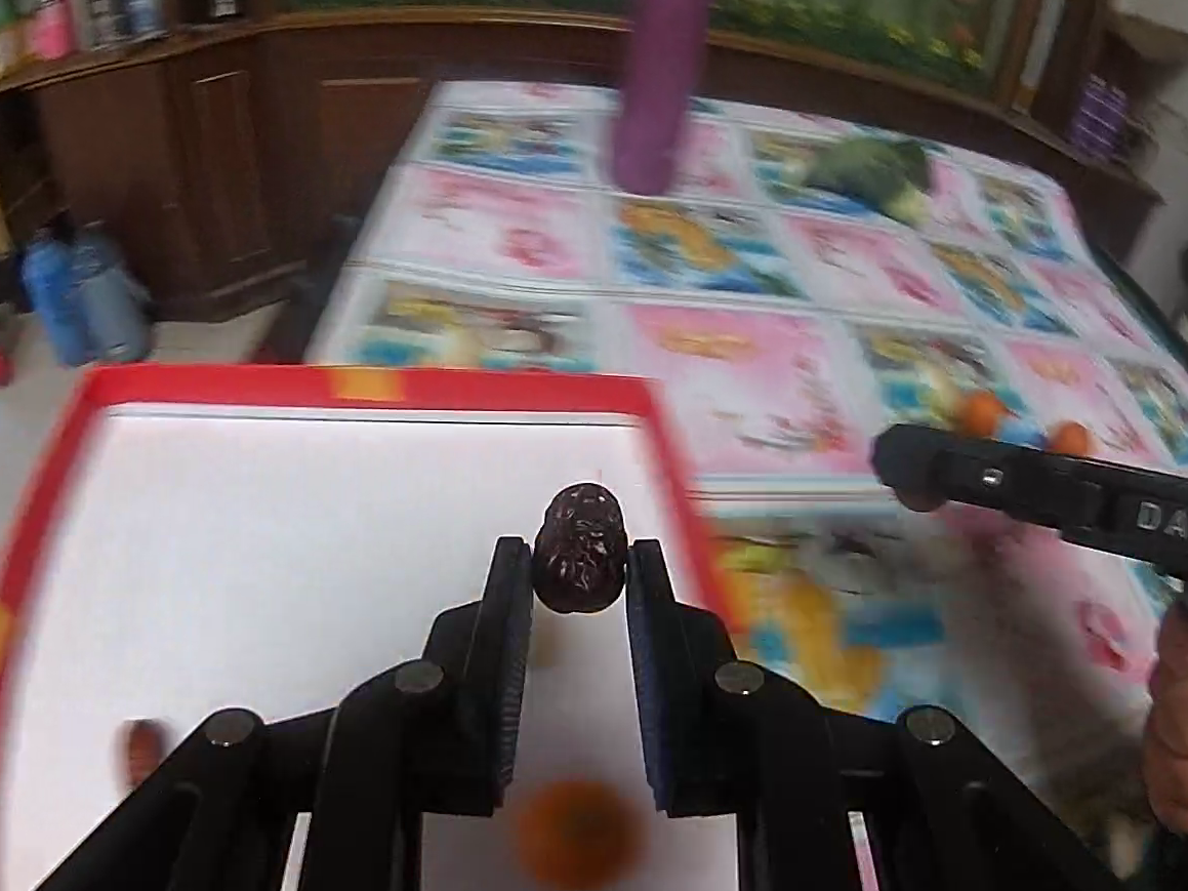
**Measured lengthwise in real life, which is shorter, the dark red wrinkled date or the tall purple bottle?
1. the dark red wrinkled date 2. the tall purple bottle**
1

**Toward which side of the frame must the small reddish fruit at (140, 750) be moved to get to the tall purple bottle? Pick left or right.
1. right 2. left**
1

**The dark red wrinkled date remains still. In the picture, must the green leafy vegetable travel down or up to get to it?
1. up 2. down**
2

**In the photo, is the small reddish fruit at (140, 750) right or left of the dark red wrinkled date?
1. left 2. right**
1

